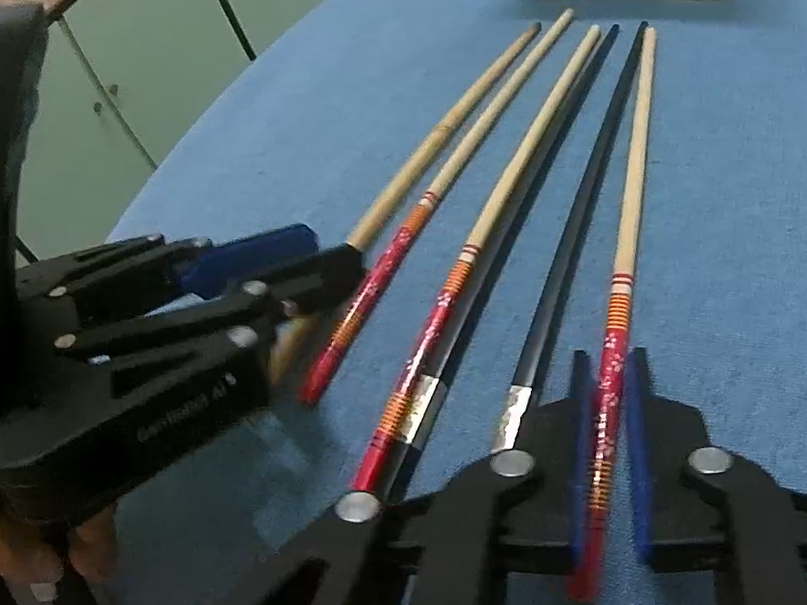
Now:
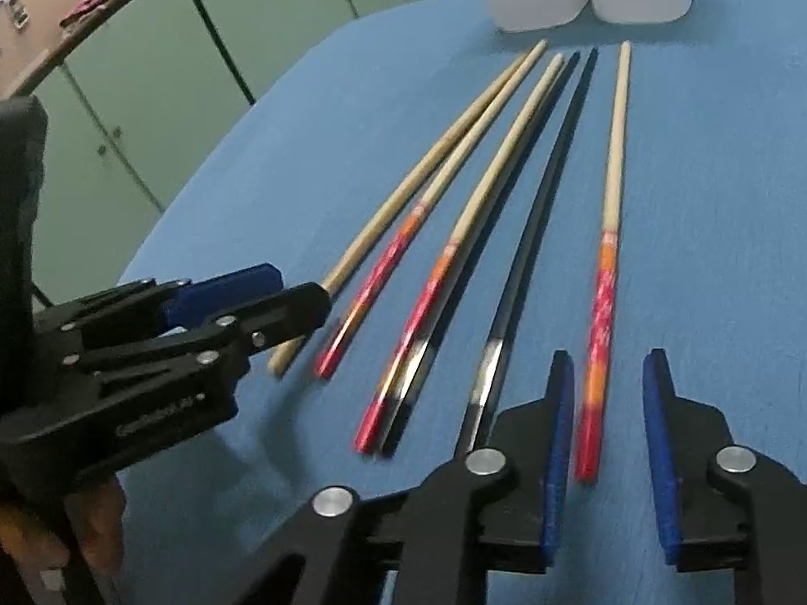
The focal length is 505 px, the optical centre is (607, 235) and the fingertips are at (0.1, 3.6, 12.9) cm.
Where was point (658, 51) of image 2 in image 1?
[704, 30]
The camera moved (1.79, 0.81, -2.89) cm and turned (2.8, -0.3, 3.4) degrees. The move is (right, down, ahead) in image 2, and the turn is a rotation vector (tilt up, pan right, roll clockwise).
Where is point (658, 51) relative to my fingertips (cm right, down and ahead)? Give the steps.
Match in image 1: (704, 30)
Lens distortion: too large to triangulate
Estimated depth ≈ 27.6 cm
Right of the camera ≈ 2.9 cm
Down from the camera ≈ -10.6 cm
From the fingertips = (right, down, depth) - fingertips = (2.9, -10.6, 27.6) - (0.1, 3.6, 12.9) = (2.8, -14.2, 14.7) cm
If I closed now, would that point be between the fingertips? no
